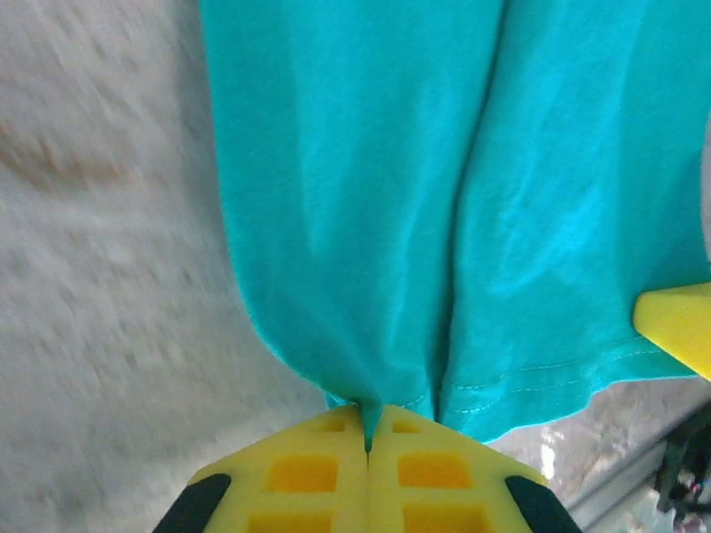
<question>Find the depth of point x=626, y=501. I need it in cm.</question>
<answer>I'd say 28.0 cm.</answer>
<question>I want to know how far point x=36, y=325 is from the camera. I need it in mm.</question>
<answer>Depth: 71 mm.</answer>
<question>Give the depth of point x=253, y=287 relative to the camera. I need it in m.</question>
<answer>Roughly 0.088 m.</answer>
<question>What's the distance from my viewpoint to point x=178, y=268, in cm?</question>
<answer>Point x=178, y=268 sits about 8.1 cm away.</answer>
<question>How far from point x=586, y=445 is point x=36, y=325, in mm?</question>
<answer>It comes to 235 mm.</answer>
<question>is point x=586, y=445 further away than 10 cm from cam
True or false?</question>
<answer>True.</answer>
